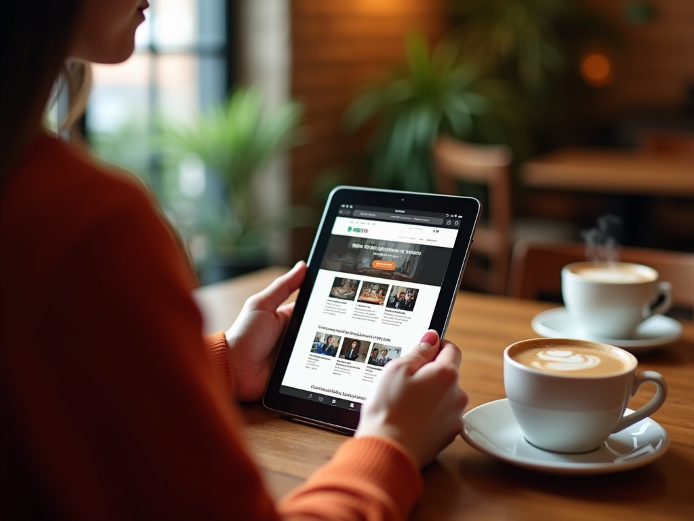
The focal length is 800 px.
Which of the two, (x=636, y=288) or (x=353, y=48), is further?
(x=353, y=48)

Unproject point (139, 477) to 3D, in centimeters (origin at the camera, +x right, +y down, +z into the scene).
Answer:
(-13, 14, 51)

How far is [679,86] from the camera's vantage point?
5086 mm

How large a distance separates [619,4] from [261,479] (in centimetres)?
519

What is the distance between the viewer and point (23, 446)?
0.51 metres

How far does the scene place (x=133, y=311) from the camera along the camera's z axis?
1.64 ft

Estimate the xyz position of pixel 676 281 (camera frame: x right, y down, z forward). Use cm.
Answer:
(61, 4, 147)

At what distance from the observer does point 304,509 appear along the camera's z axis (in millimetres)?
610

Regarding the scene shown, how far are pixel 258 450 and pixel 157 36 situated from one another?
273cm

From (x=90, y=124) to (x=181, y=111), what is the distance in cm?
55

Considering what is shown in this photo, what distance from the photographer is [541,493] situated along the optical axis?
71cm

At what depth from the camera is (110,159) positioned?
121 inches

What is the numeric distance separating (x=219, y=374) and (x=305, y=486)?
0.94 ft

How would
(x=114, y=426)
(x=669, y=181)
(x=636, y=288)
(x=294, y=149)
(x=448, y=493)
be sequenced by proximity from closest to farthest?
(x=114, y=426)
(x=448, y=493)
(x=636, y=288)
(x=669, y=181)
(x=294, y=149)

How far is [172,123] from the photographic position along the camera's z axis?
10.4 feet

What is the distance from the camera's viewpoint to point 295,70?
3.62m

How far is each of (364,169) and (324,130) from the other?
31cm

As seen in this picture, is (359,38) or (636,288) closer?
(636,288)

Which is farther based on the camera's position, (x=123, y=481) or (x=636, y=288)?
(x=636, y=288)

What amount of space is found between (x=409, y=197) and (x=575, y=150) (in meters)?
3.11

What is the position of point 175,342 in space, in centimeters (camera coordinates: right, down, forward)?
(-11, 5, 51)

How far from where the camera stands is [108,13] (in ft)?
1.91

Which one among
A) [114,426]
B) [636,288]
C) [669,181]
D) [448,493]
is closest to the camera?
[114,426]
